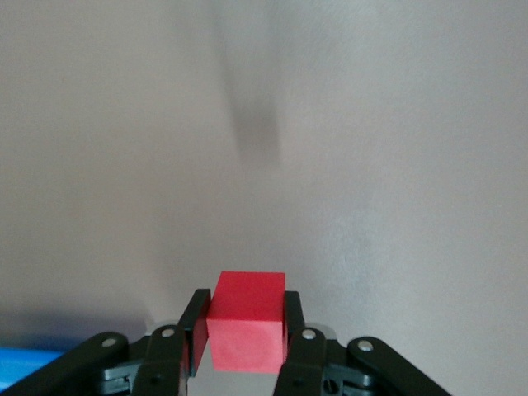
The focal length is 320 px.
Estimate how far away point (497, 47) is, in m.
0.213
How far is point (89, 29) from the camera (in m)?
0.255
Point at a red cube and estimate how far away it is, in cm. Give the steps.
Position in the image: (246, 309)
Edges: (246, 272), (246, 371)
Apparent size = 371 - 272 = 99 px
Physical size ≈ 4.5 cm
Distance from the camera = focal length × physical size / apparent size = 320 × 4.5 / 99 = 14.5 cm
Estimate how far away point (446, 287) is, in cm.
28.4
